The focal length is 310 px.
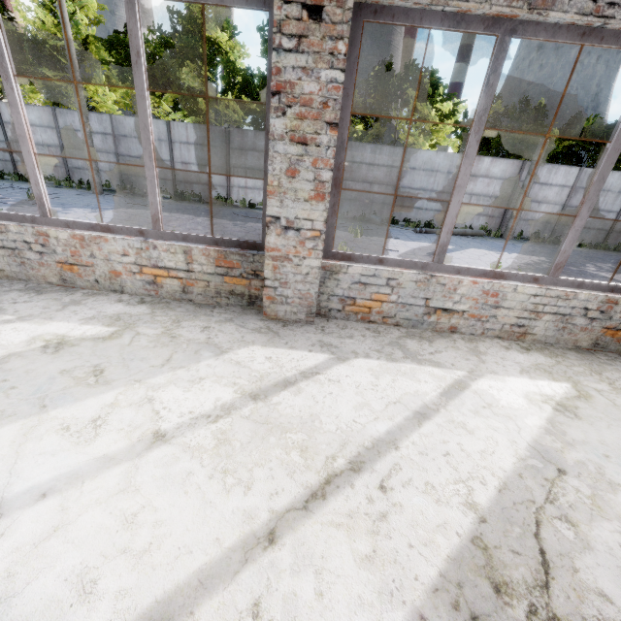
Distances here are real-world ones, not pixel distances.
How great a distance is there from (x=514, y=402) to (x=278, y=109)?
10.7ft

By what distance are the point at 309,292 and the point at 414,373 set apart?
1360 mm

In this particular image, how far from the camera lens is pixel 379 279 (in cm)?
350

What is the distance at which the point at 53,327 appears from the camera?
3.01 m

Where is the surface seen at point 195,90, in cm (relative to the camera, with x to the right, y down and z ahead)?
(-686, -1312, 1853)

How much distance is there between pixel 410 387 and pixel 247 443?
1490 millimetres

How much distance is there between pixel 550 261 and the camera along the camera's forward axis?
12.9 meters

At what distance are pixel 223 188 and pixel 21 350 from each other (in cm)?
1630

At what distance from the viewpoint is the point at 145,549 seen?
147cm

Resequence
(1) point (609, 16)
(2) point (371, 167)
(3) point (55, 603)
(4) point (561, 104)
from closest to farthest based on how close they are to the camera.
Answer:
1. (3) point (55, 603)
2. (1) point (609, 16)
3. (2) point (371, 167)
4. (4) point (561, 104)

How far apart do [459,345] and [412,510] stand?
2.17 m

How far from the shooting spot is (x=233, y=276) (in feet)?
11.8

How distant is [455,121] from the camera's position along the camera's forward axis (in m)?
19.3

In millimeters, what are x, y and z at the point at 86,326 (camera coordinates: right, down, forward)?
(-2223, 159, 3086)

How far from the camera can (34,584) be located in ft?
4.34

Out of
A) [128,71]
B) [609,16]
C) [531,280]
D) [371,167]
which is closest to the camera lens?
[609,16]

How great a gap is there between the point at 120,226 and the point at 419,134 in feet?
68.4

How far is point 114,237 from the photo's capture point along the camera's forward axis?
11.4 feet

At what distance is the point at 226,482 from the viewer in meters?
1.81

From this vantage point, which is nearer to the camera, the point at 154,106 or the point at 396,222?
the point at 396,222

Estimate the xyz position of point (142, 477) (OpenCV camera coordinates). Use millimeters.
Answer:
(-966, 960, 1781)

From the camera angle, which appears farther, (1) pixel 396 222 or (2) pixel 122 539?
(1) pixel 396 222

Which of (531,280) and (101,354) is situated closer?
(101,354)
